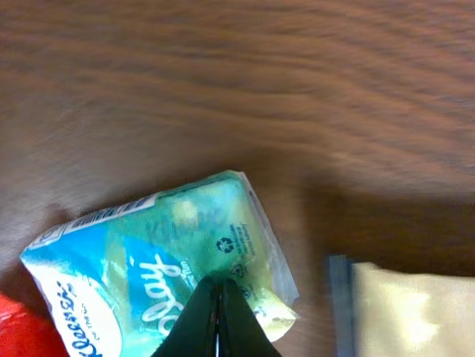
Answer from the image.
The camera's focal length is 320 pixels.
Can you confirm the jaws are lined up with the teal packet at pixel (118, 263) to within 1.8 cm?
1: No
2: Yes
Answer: 1
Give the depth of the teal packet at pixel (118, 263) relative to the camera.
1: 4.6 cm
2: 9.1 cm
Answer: 2
